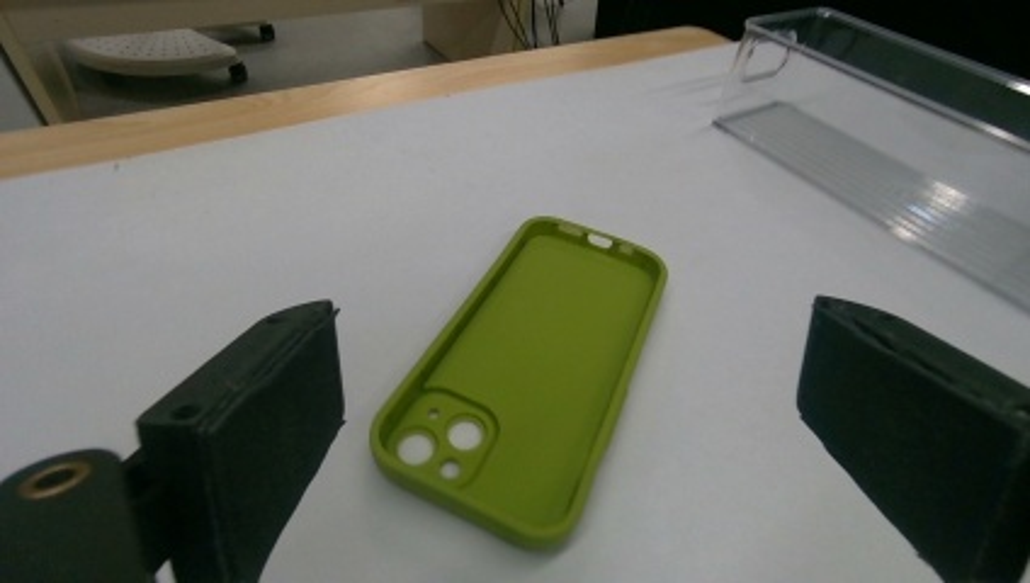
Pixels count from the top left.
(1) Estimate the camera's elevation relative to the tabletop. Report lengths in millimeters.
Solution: 176 millimetres.
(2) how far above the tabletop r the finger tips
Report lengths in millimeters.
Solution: 93 millimetres.
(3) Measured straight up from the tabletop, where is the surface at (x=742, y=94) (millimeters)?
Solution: 30 millimetres.
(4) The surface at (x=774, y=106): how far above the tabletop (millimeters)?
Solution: 32 millimetres.
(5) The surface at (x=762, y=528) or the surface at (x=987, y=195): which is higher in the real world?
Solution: The surface at (x=987, y=195).
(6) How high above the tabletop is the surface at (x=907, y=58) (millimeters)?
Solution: 67 millimetres.
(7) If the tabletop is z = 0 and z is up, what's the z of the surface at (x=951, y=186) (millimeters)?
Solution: 39 millimetres.
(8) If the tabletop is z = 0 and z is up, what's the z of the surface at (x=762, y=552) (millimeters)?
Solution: 0 millimetres.
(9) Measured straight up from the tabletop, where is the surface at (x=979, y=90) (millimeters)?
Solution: 65 millimetres.
